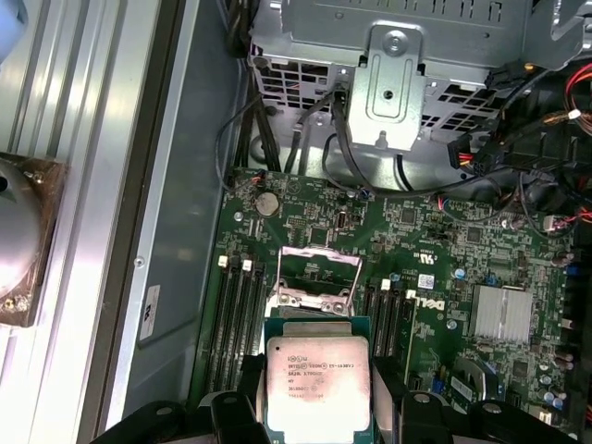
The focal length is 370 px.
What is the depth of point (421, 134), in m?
0.335
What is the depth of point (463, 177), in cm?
33.4
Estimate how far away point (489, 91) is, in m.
0.250
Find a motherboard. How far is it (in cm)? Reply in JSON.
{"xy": [461, 298], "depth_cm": 31.1}
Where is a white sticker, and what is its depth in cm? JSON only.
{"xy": [149, 330], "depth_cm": 21.3}
